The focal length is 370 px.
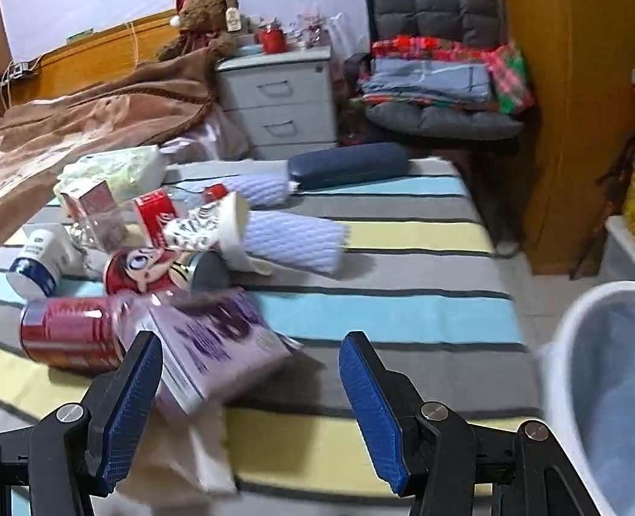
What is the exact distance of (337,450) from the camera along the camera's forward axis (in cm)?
17.6

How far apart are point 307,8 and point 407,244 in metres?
1.365

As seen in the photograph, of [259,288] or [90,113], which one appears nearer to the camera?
[259,288]

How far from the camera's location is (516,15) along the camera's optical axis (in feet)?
2.617

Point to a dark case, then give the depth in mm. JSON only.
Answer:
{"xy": [346, 165], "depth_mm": 407}

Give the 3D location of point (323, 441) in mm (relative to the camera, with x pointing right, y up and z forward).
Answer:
(7, -97, 180)

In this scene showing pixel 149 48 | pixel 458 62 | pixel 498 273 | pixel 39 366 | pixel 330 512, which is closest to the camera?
pixel 330 512

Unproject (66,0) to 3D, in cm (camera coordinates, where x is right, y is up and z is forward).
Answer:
(-121.2, 134.7, 122.7)

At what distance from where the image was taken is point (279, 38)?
103.8 centimetres

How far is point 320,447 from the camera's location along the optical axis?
6.99 inches

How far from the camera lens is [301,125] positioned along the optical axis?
1.138m

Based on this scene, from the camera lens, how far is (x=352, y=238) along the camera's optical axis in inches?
12.96

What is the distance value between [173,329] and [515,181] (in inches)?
46.10

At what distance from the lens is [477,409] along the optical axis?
187 millimetres

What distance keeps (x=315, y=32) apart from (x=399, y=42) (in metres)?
0.331

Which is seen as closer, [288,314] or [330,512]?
[330,512]

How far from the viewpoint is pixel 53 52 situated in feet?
4.353

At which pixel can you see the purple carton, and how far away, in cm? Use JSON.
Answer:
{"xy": [214, 349], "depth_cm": 16.2}

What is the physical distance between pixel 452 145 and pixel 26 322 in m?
0.908
